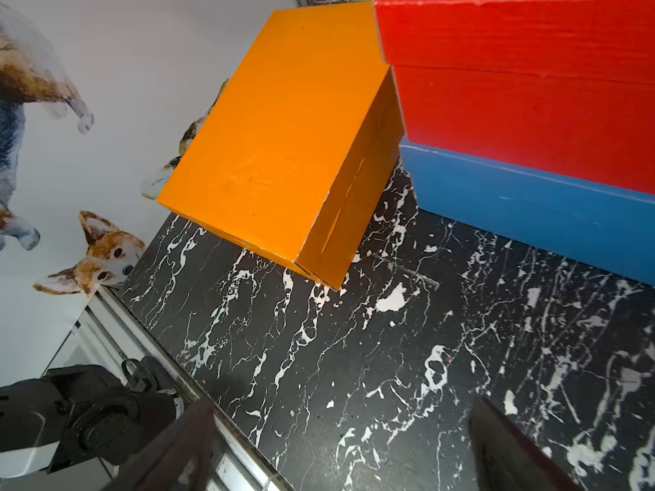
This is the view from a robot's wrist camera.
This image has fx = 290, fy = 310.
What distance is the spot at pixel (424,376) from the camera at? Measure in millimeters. Somewhere near 309 mm.
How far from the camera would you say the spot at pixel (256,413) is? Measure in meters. Its depth is about 0.373 m.
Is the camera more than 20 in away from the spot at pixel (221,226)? No
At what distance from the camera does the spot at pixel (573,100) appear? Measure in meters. 0.159 m.
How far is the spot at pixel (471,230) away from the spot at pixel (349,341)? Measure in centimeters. It comes to 19.4 cm.
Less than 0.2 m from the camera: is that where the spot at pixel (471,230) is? No
